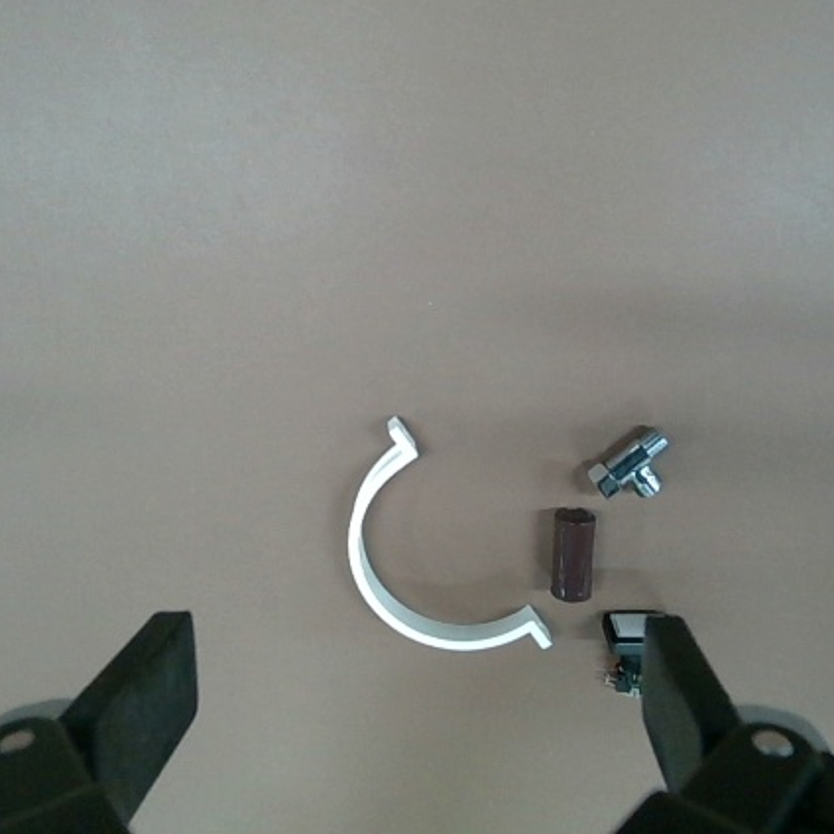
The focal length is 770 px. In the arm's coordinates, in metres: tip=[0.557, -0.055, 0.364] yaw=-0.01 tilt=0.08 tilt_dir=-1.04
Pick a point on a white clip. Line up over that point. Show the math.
White clip: pixel (457, 636)
Where the gripper would land: (429, 376)
Offset right in the image ≈ 0.015 m
Offset up in the image ≈ -0.193 m
Image right, in the arm's axes = (cos(yaw), sin(yaw)) = (cos(-0.01), sin(-0.01)) = (1.000, -0.010)
Image up, in the arm's axes = (-sin(yaw), cos(yaw)) = (0.010, 1.000)
Move = offset right × image right + offset up × image up = 0.015 × (1.000, -0.010) + (-0.193) × (0.010, 1.000) = (0.013, -0.193) m
Goal = tip + move = (0.557, -0.055) + (0.013, -0.193) = (0.570, -0.248) m
Length of the move = √(0.013² + (-0.193)²) = 0.193 m
Lined up before moving (within 0.02 m)? 0.193 ≥ 0.02, so no
